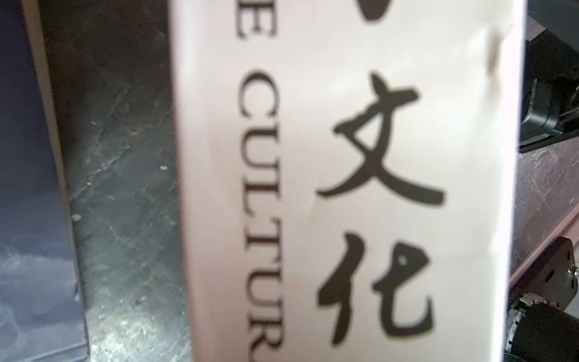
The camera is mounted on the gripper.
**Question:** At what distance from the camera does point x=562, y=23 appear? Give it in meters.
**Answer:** 0.102 m

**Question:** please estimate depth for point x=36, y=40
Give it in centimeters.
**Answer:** 12.0 cm

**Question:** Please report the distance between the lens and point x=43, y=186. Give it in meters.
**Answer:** 0.136 m

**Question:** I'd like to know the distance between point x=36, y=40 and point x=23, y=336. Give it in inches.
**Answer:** 3.8 in

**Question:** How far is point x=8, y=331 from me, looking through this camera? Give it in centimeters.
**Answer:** 14.9 cm

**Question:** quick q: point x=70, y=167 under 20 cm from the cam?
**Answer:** yep

